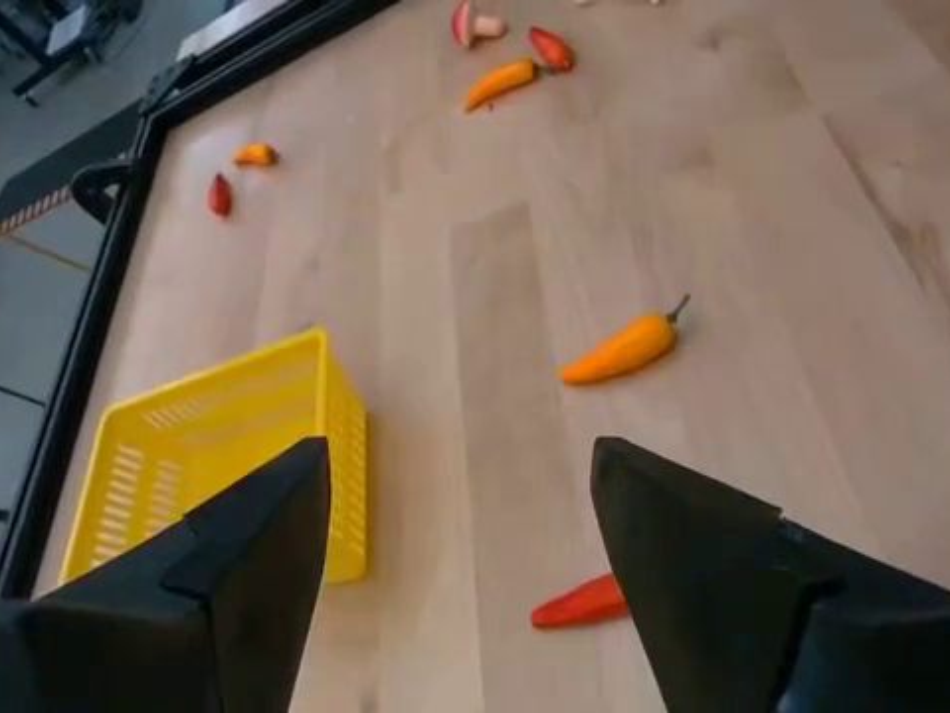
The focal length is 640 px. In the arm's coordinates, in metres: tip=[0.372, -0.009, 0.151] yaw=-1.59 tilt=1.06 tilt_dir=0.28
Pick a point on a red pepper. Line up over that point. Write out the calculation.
Red pepper: pixel (582, 599)
Where the gripper would land: (655, 655)
Error right in the picture ~ -0.020 m
Error up in the picture ~ 0.020 m
Picture right, in the arm's axes = (cos(yaw), sin(yaw)) = (cos(-1.59), sin(-1.59)) = (-0.019, -1.000)
Picture up, in the arm's axes = (-sin(yaw), cos(yaw)) = (1.000, -0.019)
Move = error right * picture right + error up * picture up = -0.020 * (-0.019, -1.000) + 0.020 * (1.000, -0.019) = (0.020, 0.020) m
Goal = tip + move = (0.372, -0.009) + (0.020, 0.020) = (0.392, 0.011) m
Distance to move = sqrt(0.020**2 + 0.020**2) = 0.028 m
Lined up to begin with (within 0.02 m)? 0.028 >= 0.02, so no
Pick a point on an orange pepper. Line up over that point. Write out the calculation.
Orange pepper: pixel (624, 347)
Where the gripper would land: (655, 655)
Error right in the picture ~ 0.016 m (measured in the arm's xy plane; from this camera angle, the point appears left of the landing spot)
Error up in the picture ~ 0.116 m
Picture right, in the arm's axes = (cos(yaw), sin(yaw)) = (cos(-1.59), sin(-1.59)) = (-0.019, -1.000)
Picture up, in the arm's axes = (-sin(yaw), cos(yaw)) = (1.000, -0.019)
Move = error right * picture right + error up * picture up = 0.016 * (-0.019, -1.000) + 0.116 * (1.000, -0.019) = (0.116, -0.018) m
Goal = tip + move = (0.372, -0.009) + (0.116, -0.018) = (0.488, -0.027) m
Distance to move = sqrt(0.116**2 + (-0.018)**2) = 0.117 m
Lined up to begin with (within 0.02 m)? 0.117 >= 0.02, so no
